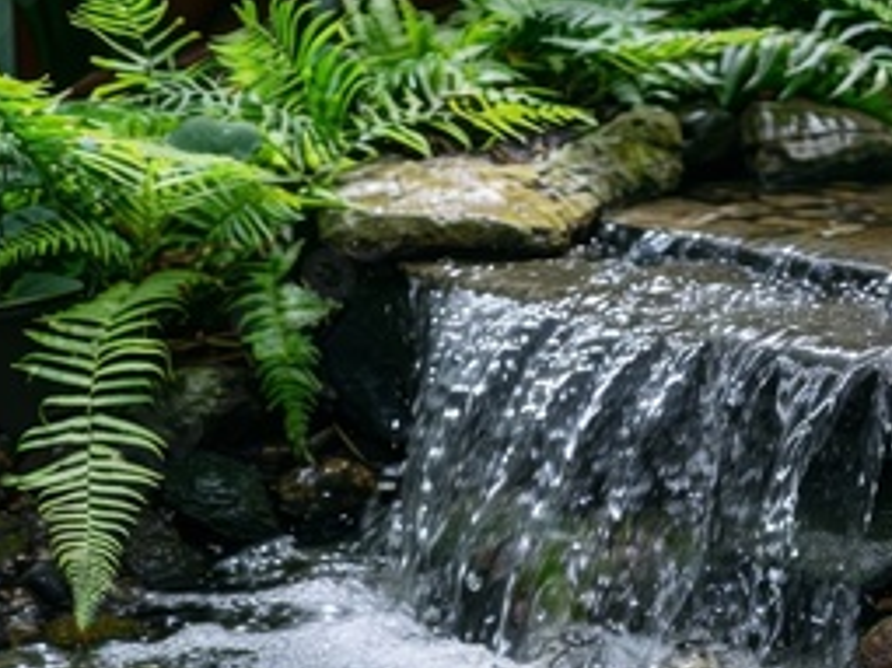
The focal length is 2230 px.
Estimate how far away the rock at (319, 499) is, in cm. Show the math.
Edges: (274, 491), (376, 491)
Actual span ≈ 26.6 cm
Apparent span = 376 - 274 = 102 px
Depth = focal length * actual span / apparent span = 2230 * 26.6 / 102 = 581.5 cm
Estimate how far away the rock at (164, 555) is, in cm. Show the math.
Edges: (122, 557), (206, 557)
Actual span ≈ 20.8 cm
Apparent span = 206 - 122 = 84 px
Depth = focal length * actual span / apparent span = 2230 * 20.8 / 84 = 552.2 cm
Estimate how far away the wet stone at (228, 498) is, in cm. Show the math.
Edges: (162, 498), (272, 499)
Actual span ≈ 28.0 cm
Apparent span = sqrt((272 - 162)^2 + (499 - 498)^2) = 110 px
Depth = focal length * actual span / apparent span = 2230 * 28.0 / 110 = 567.6 cm
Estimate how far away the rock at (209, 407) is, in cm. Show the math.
Edges: (153, 427), (249, 374)
Actual span ≈ 28.1 cm
Apparent span = sqrt((249 - 153)^2 + (427 - 374)^2) = 110 px
Depth = focal length * actual span / apparent span = 2230 * 28.1 / 110 = 569.7 cm
